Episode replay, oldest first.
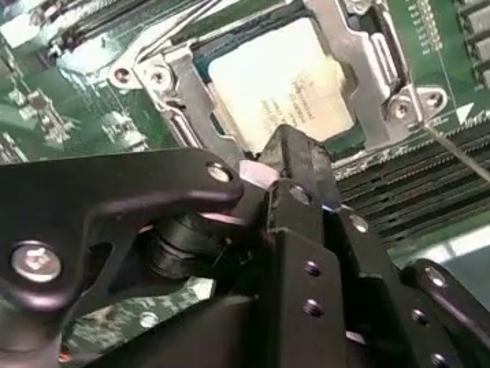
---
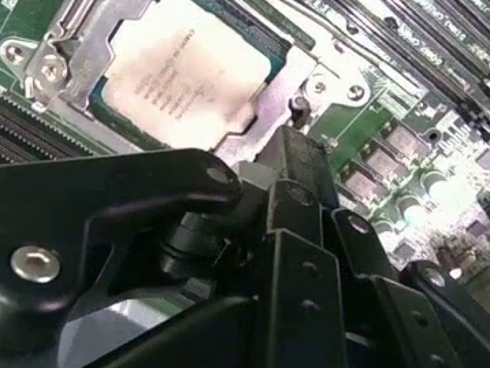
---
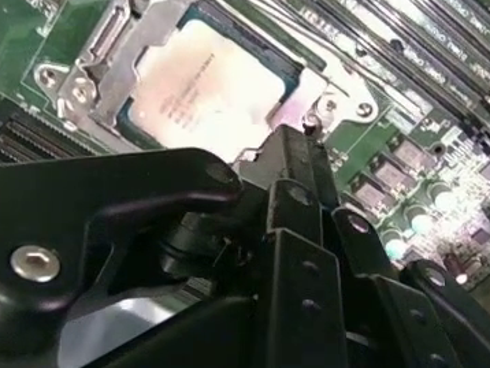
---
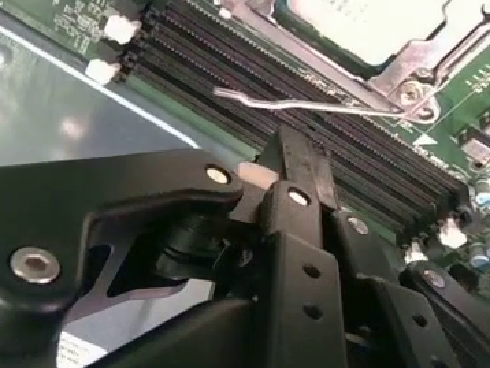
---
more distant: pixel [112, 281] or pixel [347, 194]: Pixel [347, 194]
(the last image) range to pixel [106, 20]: 20.1 centimeters
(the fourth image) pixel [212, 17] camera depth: 19.1 centimeters
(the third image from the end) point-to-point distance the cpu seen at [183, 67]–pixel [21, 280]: 11.0 centimeters
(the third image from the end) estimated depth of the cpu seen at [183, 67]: 16.7 centimeters
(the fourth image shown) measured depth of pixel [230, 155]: 22.9 centimeters
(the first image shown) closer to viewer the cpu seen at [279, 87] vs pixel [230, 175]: Pixel [230, 175]
